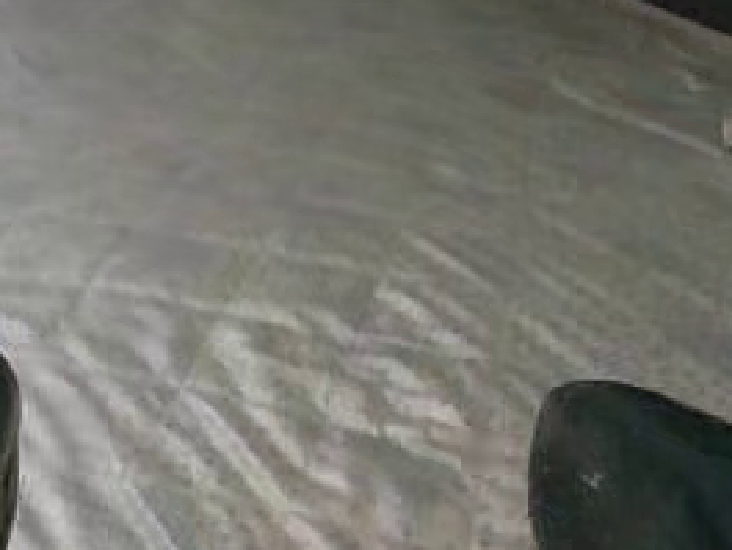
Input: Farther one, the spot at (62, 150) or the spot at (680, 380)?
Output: the spot at (62, 150)
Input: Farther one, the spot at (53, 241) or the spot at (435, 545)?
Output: the spot at (53, 241)
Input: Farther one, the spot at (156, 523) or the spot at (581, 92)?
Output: the spot at (581, 92)
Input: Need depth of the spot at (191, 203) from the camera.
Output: 894 mm
